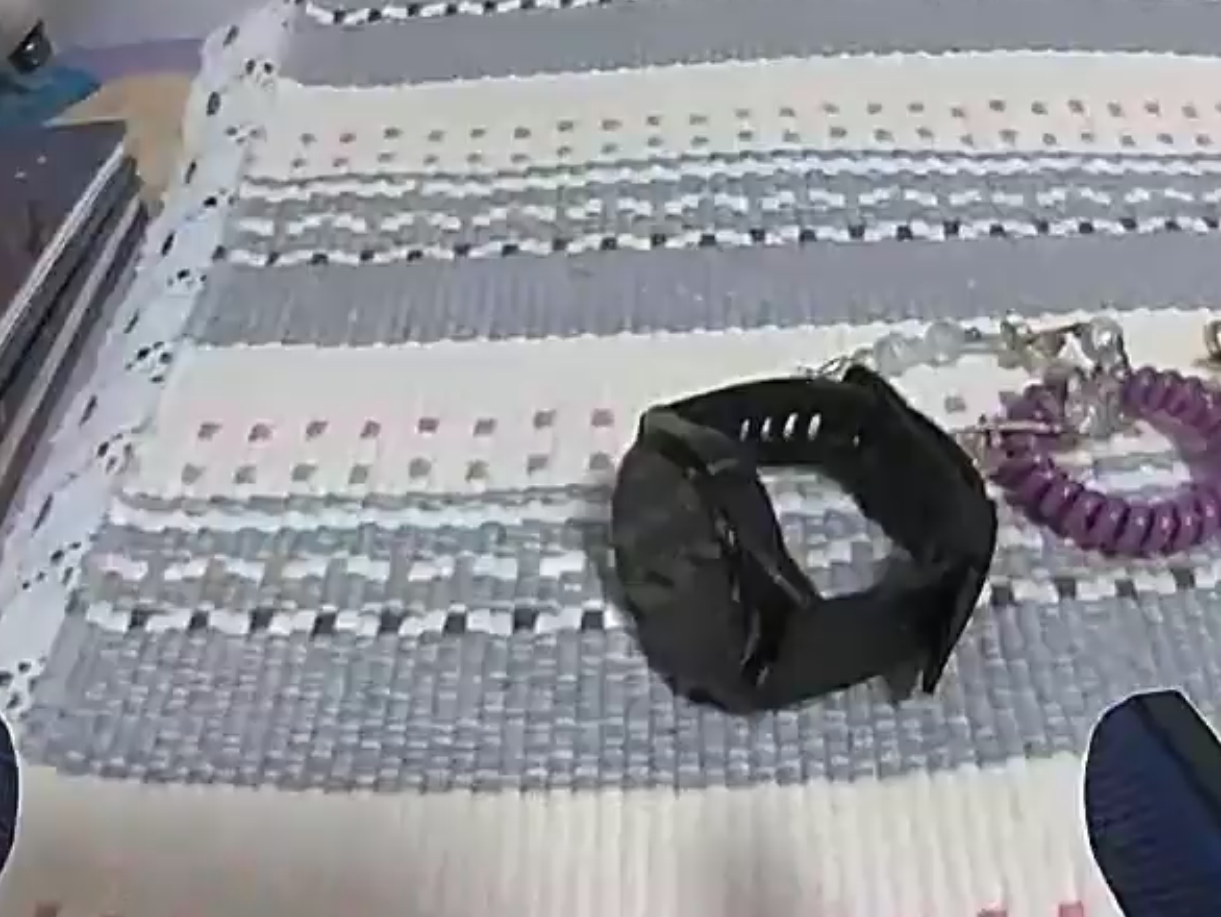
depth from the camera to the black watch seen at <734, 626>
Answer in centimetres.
I'd estimate 19.8 cm.
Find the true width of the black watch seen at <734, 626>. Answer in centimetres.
Best guess: 6.8 cm.
